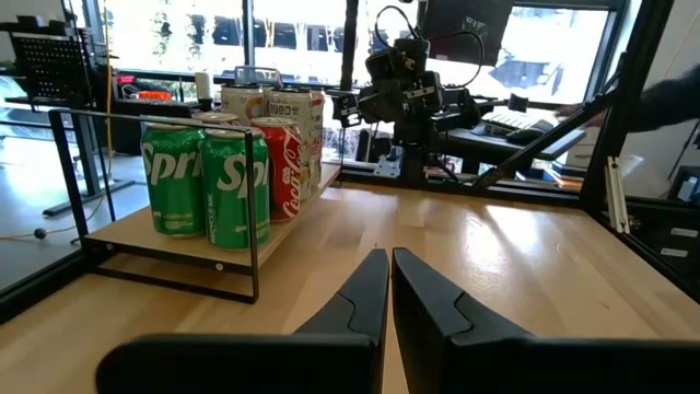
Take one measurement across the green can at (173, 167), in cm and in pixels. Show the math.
Actual span ≈ 11.7 cm
Opposite edges: (173, 125), (174, 235)
Span in the image = √((174 - 173)² + (235 - 125)²) = 110 px
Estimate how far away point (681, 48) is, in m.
2.563
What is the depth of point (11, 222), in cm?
227.6
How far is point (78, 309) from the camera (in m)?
0.337
